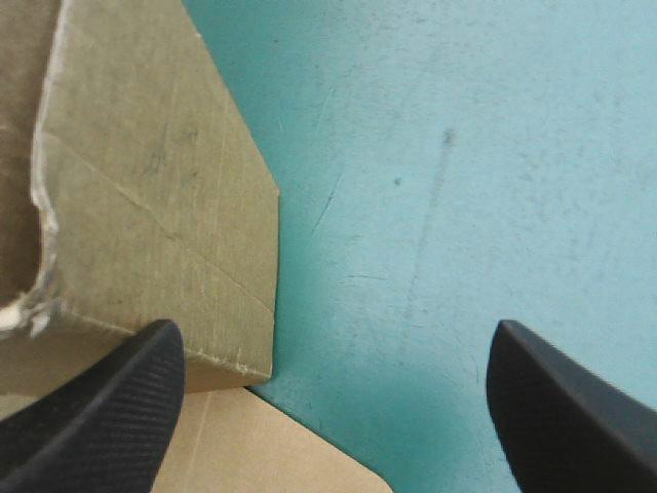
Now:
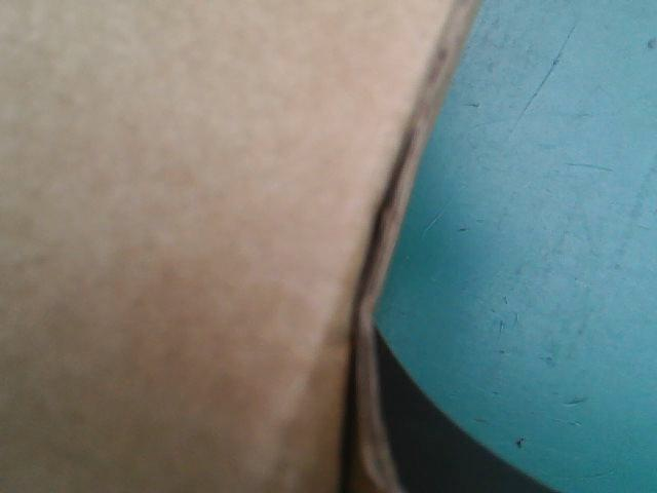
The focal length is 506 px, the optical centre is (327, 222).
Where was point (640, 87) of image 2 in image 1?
[385, 214]
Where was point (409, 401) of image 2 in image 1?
on the gripper
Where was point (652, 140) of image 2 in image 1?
[400, 252]
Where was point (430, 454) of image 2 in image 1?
on the gripper
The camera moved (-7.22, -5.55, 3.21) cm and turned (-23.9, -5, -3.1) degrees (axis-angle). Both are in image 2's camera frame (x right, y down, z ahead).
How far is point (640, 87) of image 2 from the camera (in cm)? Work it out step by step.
Match in image 1: (385, 214)
Lens distortion: small
Corrected for the turn = (385, 214) rotated by (23.9, 5, 3.1) degrees = (446, -9)
Shift in x = 446 - 640 = -194 px
Pixels from centre = 446 - 327 = 119 px
Depth = (focal length * move right - pixels from centre * move ahead) / shift = (506 * (-7.22) - 119 * 3.21) / (-194) = (-3653.32 - 381.99) / (-194) = -4035.31 / (-194) = 20.8 cm
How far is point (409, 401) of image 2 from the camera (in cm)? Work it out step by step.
Match in image 1: it moves with the camera, so can't triangulate
Depth by eye: about 8.7 cm
